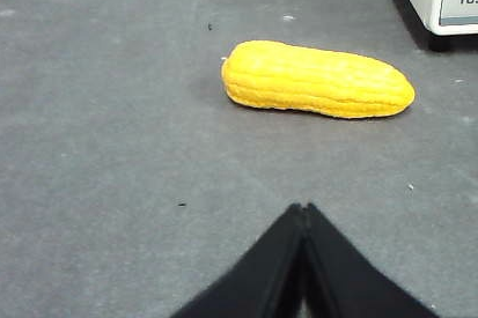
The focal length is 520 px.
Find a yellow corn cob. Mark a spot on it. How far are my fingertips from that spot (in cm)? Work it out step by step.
Where the fingertips would meet: at (305, 241), depth ≈ 12.3 cm
Yellow corn cob: at (267, 74), depth ≈ 35.5 cm
Forward = object depth - fingertip depth = 35.5 - 12.3 = 23.2 cm
Right of the fingertips ≈ -2.4 cm
Down from the fingertips ≈ -5.7 cm
Distance = √(forward² + right² + down²) = √(23.2² + (-2.4)² + (-5.7)²) = 24.0 cm
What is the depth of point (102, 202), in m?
0.303
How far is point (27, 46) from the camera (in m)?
0.473
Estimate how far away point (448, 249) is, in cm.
26.7
